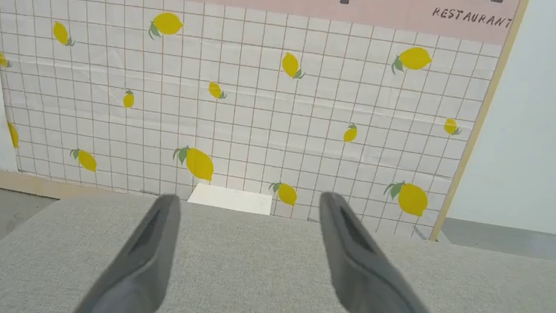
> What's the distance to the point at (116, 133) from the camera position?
Approx. 972 mm
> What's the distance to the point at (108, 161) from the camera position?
Approx. 1006 mm
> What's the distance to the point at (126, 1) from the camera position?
Approx. 847 mm
